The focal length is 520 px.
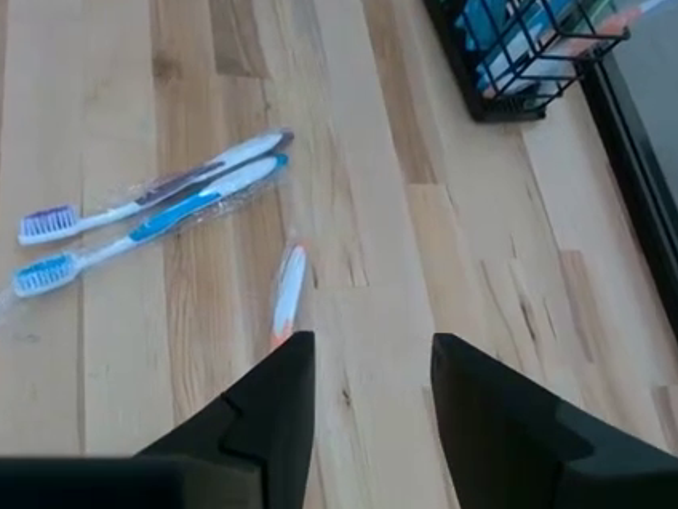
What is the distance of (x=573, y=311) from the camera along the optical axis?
0.407 metres

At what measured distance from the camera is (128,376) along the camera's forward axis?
275 mm

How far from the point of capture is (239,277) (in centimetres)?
31.8

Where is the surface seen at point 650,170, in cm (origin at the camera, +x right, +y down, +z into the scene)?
(28.2, -7.6, 47.7)

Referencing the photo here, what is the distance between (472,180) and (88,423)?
12.58 inches

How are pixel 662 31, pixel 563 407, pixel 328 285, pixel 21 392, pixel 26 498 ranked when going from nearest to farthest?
pixel 26 498 → pixel 563 407 → pixel 21 392 → pixel 328 285 → pixel 662 31

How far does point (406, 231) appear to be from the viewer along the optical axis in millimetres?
377

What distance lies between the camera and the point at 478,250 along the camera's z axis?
395 millimetres

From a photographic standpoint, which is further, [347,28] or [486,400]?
[347,28]

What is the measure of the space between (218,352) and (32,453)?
103 millimetres

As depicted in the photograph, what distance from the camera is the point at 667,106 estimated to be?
7.304 feet

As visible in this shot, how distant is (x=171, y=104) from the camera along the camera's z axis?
34.6 cm

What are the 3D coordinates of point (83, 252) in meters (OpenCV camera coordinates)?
(-0.145, -0.001, 0.289)

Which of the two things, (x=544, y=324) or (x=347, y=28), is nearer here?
(x=544, y=324)

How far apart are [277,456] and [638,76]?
2.646 metres

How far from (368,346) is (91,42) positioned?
0.272m

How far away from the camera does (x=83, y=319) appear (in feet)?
0.909
